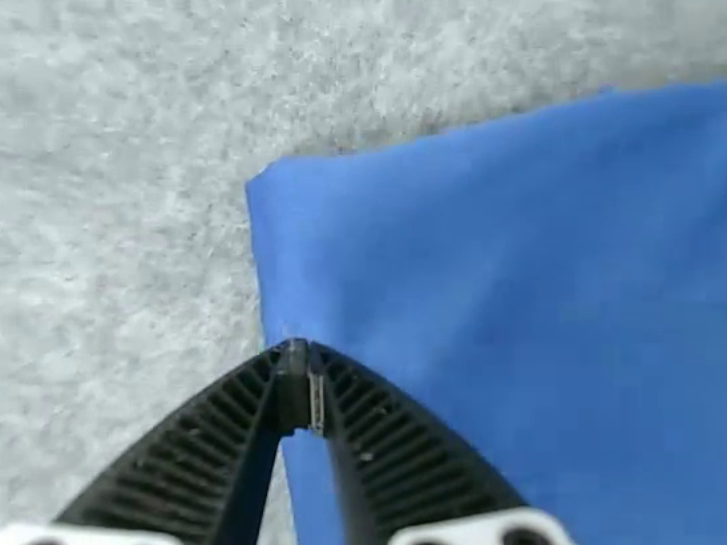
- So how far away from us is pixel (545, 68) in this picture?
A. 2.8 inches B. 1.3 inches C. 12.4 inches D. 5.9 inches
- D
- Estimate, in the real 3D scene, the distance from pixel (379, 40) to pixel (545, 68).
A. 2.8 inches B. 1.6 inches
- B
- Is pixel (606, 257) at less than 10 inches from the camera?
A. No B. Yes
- B
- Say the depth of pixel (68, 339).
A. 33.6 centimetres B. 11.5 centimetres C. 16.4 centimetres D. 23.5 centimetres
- C
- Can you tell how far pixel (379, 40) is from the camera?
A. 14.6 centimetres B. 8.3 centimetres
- A
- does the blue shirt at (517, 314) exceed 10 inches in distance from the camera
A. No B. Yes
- A
